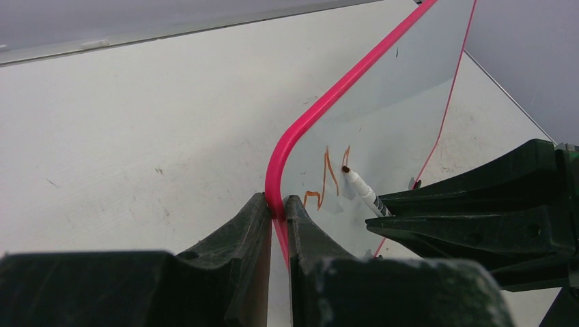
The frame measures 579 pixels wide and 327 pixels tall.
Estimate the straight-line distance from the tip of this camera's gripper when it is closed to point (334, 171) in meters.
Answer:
0.05

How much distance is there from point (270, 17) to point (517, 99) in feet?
2.25

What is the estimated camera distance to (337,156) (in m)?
0.18

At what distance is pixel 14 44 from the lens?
0.41 metres

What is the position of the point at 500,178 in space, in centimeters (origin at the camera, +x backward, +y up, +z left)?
(-17.6, -0.7, -12.8)

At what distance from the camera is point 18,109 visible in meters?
0.37

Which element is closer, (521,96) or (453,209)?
(453,209)

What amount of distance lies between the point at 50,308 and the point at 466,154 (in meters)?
0.66

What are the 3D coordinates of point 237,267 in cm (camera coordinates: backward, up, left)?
(-6.7, -2.3, 1.1)

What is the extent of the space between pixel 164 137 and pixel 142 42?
0.628 ft

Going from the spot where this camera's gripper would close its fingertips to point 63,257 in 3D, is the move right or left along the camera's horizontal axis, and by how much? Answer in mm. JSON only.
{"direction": "left", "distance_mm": 21}

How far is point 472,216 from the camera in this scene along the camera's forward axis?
18.1cm

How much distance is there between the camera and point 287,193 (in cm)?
14.1

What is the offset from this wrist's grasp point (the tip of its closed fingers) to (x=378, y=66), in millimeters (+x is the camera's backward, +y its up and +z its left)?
(-33, 80, -61)

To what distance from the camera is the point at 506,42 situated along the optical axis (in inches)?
29.47

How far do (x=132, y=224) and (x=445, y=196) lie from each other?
1.086 ft

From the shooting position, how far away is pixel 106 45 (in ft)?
1.51

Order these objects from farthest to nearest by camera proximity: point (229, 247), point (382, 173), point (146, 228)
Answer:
point (146, 228), point (382, 173), point (229, 247)

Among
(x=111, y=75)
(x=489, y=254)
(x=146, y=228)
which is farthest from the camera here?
(x=111, y=75)

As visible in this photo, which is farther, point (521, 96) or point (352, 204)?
point (521, 96)

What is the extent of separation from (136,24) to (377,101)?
18.33 inches

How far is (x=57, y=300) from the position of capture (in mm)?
31

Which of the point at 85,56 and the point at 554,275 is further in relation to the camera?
the point at 85,56

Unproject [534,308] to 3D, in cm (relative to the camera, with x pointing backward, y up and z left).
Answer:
(-45.8, -22.3, -38.8)

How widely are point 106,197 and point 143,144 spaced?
8.3 cm

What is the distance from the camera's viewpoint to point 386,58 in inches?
7.48

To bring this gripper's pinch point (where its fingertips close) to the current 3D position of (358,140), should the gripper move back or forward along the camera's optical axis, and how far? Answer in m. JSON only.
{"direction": "forward", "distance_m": 0.044}
